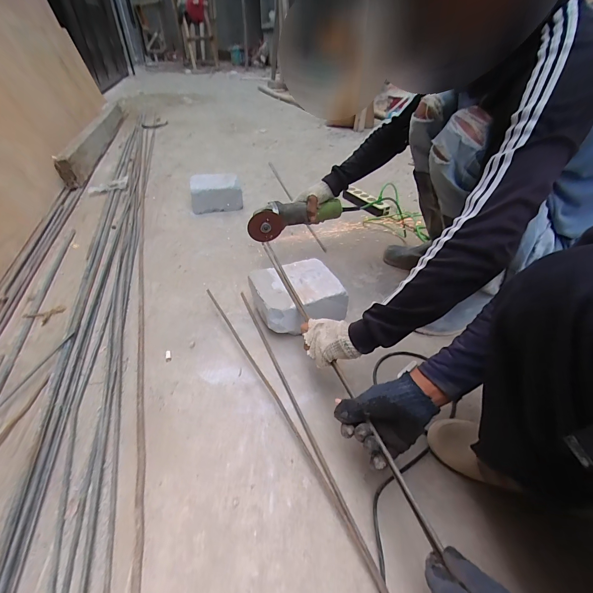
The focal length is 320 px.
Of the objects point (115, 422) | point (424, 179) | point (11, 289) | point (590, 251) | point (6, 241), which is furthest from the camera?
point (6, 241)

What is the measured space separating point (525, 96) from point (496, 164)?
0.320 ft

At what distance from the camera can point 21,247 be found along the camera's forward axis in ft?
3.534

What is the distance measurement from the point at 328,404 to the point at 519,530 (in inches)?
12.95

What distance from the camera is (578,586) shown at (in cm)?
39.1

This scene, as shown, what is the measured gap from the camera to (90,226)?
120.8 cm

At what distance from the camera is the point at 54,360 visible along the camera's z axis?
69.2 cm

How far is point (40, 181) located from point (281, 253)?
48.09 inches

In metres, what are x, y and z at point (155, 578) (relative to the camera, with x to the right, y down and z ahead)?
(-0.187, 0.373, 0.417)

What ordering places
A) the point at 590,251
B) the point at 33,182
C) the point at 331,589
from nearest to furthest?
1. the point at 590,251
2. the point at 331,589
3. the point at 33,182

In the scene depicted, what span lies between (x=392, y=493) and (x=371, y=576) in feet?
0.364

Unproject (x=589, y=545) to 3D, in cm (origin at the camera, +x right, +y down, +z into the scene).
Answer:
(38.4, 32.5, 41.3)

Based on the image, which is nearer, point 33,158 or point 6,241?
point 6,241

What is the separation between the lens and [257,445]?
21.82 inches

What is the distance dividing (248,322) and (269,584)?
1.665 ft

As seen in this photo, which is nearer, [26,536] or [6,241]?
[26,536]

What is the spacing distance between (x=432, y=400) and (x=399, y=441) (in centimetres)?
8.1

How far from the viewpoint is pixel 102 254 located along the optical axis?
41.34 inches

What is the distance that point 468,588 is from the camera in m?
0.312

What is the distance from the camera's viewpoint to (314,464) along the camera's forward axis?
1.736ft

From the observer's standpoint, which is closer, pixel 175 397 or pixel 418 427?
pixel 418 427

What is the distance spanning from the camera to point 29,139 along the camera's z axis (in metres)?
1.539

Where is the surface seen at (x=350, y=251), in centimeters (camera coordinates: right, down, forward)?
(16.8, -13.9, 97.8)
